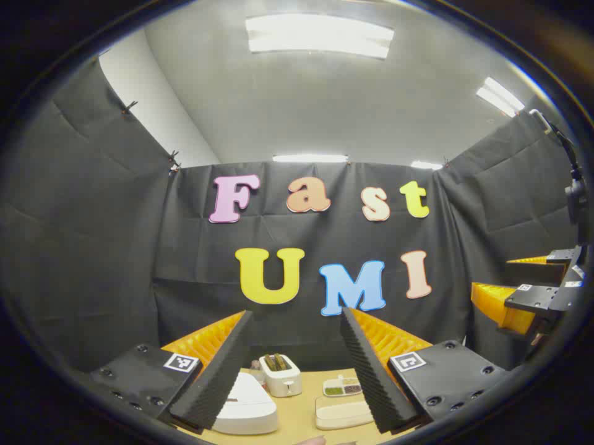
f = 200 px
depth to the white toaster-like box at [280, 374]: 0.557 metres.
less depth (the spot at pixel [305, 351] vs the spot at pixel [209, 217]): The spot at pixel [305, 351].
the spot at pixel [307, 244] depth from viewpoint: 1.087 metres.
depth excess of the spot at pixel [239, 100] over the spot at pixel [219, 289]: 1.169 metres.
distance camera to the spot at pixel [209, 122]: 2.484 metres.
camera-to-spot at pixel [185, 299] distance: 0.918 metres.
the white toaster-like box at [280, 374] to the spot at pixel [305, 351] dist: 0.352 metres.
